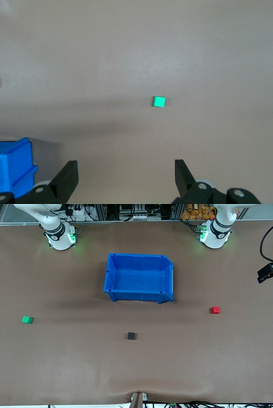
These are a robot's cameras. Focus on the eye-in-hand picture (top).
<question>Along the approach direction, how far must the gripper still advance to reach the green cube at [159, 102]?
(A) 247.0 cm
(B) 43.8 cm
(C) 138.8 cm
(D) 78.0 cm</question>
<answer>B</answer>
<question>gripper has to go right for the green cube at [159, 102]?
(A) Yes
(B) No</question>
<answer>A</answer>
